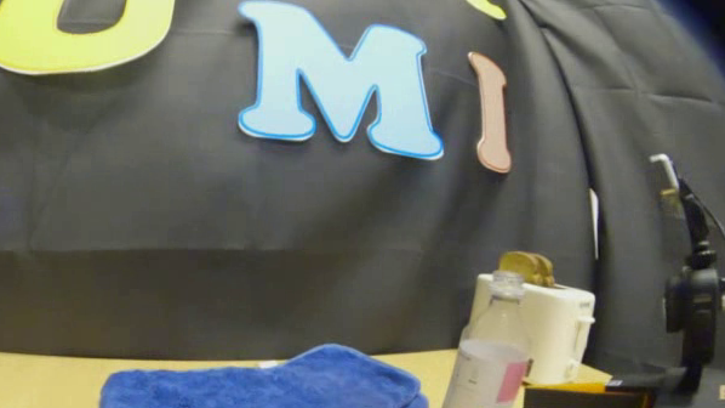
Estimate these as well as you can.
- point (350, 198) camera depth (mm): 641
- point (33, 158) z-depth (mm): 397
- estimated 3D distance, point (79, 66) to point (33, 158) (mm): 174
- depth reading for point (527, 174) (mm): 856
